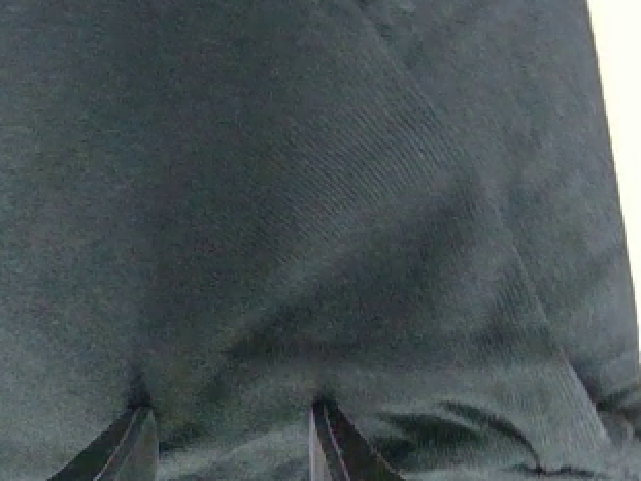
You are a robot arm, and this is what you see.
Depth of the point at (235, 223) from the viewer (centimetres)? 12.9
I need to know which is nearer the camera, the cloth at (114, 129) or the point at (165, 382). cloth at (114, 129)
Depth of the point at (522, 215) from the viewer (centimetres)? 13.9
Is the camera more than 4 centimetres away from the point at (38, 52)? Yes.
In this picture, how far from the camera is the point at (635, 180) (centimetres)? 13.5
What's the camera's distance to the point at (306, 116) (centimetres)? 12.0
